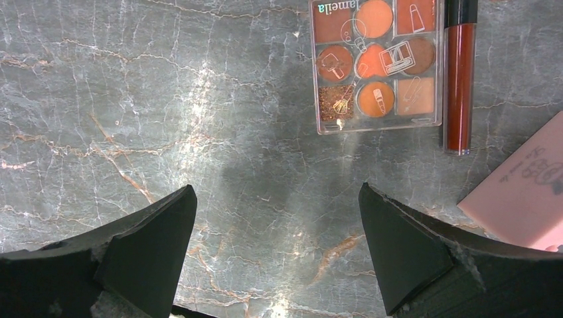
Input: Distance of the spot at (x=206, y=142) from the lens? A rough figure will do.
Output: 7 inches
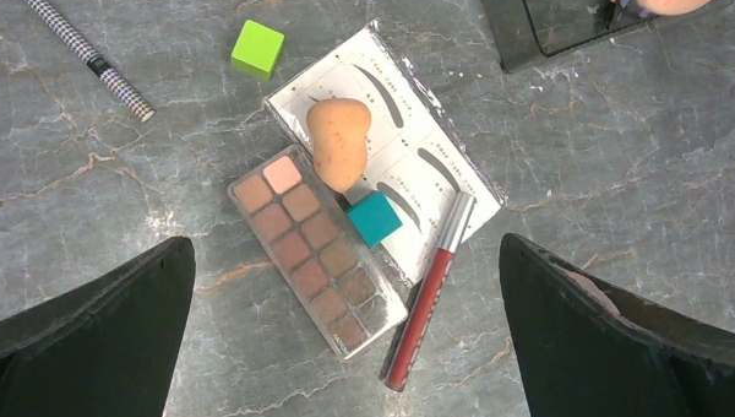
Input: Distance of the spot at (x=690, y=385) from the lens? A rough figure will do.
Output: 3 inches
